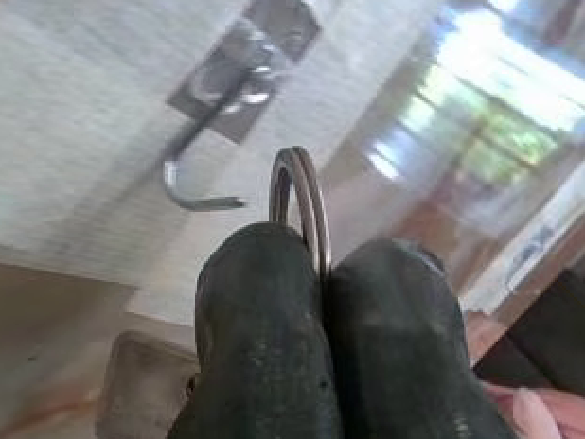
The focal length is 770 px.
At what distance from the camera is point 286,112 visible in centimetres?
14.3

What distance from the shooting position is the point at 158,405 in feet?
0.42

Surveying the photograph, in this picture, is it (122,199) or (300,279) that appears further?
(122,199)

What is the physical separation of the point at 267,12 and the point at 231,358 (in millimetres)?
69

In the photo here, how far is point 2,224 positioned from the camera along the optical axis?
109 mm

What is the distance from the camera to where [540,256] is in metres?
0.49

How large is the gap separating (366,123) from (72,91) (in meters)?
0.09

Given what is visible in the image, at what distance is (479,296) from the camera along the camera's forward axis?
0.43 meters

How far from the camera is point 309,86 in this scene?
0.470 ft

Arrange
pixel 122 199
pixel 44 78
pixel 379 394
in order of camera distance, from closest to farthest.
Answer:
pixel 379 394, pixel 44 78, pixel 122 199

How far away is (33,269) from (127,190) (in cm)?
2.0

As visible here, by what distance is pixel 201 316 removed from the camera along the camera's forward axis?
87mm

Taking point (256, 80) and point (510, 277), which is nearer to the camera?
point (256, 80)

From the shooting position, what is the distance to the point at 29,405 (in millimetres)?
152

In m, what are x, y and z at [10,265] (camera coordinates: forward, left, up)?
(0.116, 0.044, -0.007)

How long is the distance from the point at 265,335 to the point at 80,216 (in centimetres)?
6.1

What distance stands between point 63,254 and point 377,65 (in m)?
0.07

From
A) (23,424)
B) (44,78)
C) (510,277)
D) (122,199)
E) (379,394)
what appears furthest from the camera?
(510,277)

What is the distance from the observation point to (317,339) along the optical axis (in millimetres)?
72

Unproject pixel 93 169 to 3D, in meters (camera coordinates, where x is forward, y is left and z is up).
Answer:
(0.115, 0.030, 0.007)

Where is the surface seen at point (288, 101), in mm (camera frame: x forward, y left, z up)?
(141, 1, 21)

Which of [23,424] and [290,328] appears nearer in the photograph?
[290,328]

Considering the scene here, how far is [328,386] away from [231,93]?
72mm
